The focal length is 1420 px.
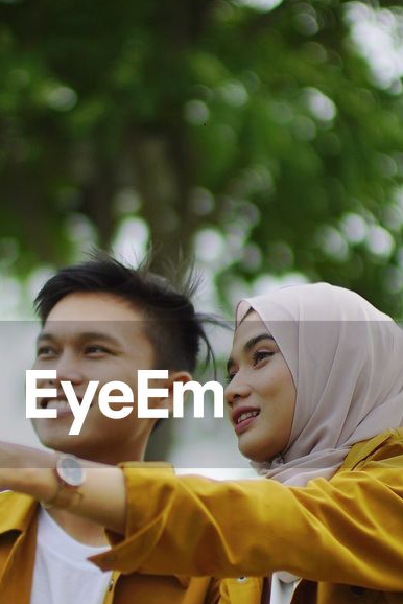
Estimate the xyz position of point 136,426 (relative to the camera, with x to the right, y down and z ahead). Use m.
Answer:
(-0.15, 0.29, 3.25)

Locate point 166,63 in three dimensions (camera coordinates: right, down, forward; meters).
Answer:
(-0.15, -1.00, 6.05)

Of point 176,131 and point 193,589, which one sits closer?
point 193,589

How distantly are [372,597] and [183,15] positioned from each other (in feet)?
14.3

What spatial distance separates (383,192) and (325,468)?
4.40 m

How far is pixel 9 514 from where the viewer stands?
3169mm

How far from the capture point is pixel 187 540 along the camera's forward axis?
2.19 m

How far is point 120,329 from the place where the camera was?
3257mm

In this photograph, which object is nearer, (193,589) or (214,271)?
(193,589)

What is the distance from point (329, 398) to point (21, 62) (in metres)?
3.56

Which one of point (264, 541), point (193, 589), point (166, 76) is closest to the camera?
point (264, 541)

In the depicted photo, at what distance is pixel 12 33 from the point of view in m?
6.09

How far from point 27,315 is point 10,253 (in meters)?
0.54

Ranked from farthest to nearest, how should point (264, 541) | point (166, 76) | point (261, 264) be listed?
1. point (261, 264)
2. point (166, 76)
3. point (264, 541)

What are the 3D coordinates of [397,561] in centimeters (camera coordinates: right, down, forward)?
(32, 43, 236)

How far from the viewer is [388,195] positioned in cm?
689

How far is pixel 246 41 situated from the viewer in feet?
21.0

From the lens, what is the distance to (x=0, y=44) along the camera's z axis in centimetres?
590

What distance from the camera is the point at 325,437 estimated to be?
2.63 m

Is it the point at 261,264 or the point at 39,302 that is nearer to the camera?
the point at 39,302

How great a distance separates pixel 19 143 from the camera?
23.0 feet

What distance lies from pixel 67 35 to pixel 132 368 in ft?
10.3

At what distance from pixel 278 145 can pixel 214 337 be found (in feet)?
9.18
